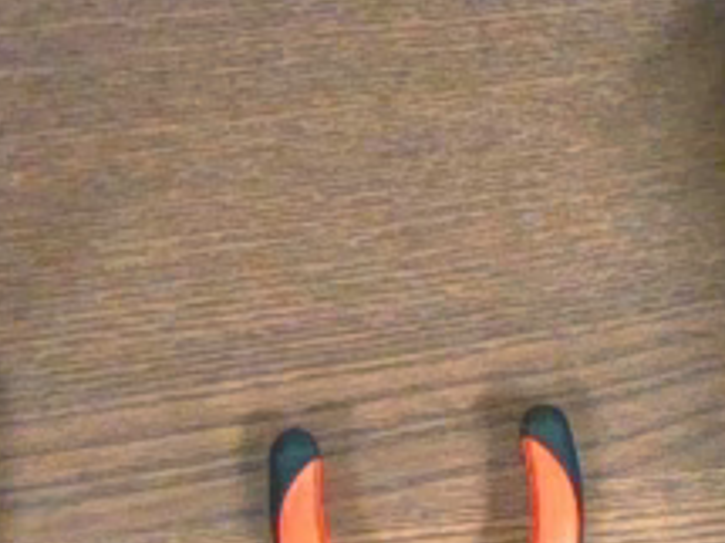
**Question:** So is pixel (1, 220) further from the camera than 0.4 m, would you say?
**Answer:** No

**Question:** What depth does the camera see pixel (450, 183) at?
**Answer:** 0.266 m

**Question:** Distance of pixel (595, 183) from the lens?
**Answer:** 0.265 m

**Question:** Could you figure out which of pixel (42, 187) and pixel (558, 477) is farther away?
**Answer:** Pixel (42, 187)

**Question:** Quick one: depth of pixel (588, 170)?
**Answer:** 0.266 m

**Question:** What's the camera depth reading for pixel (25, 146)?
**Answer:** 0.274 m

**Question:** Based on this photo, what's the distance between pixel (588, 170) and pixel (25, 146)?
**Answer:** 0.135 m

